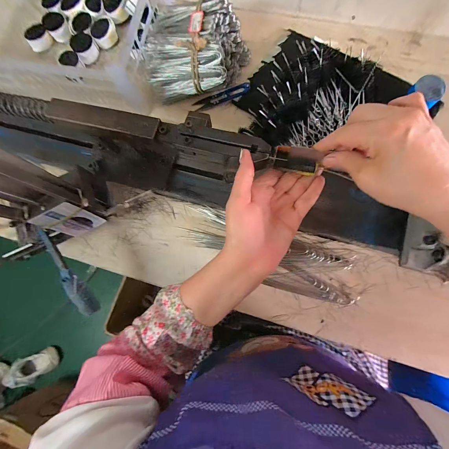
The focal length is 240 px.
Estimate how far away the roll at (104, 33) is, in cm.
51.5
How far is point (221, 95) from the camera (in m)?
0.47
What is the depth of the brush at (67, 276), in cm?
36.9
